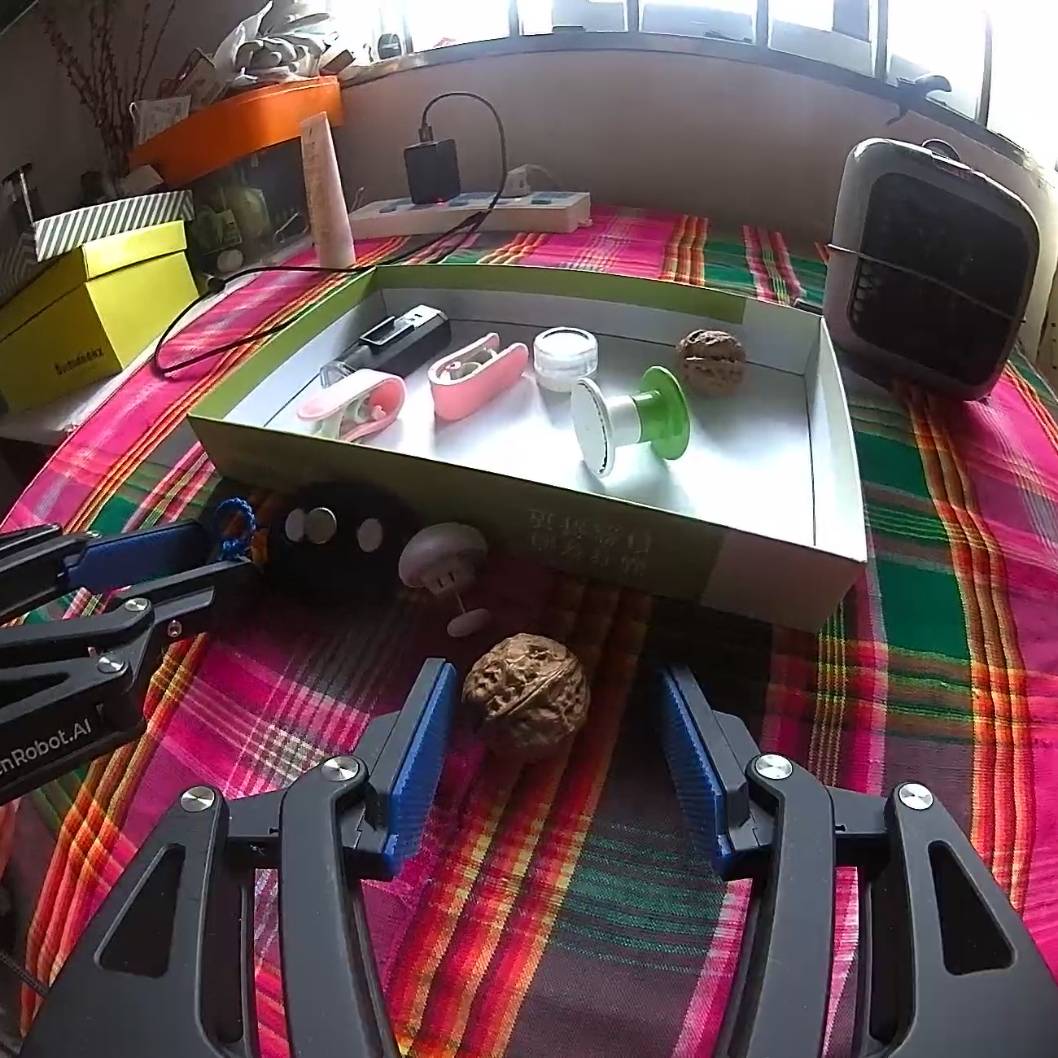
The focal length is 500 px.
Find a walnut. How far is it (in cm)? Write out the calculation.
Position in the image: (529, 692)
Opposite edges: (479, 734), (576, 657)
Apparent size = √((576 - 479)² + (734 - 657)²) = 124 px
Real size ≈ 2.8 cm
Depth = focal length × real size / apparent size = 500 × 2.8 / 124 = 11.3 cm
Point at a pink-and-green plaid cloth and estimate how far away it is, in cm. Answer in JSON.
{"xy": [497, 956], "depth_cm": 8.4}
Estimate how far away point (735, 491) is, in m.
0.167
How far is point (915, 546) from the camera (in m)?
0.149
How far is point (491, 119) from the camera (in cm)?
42.3
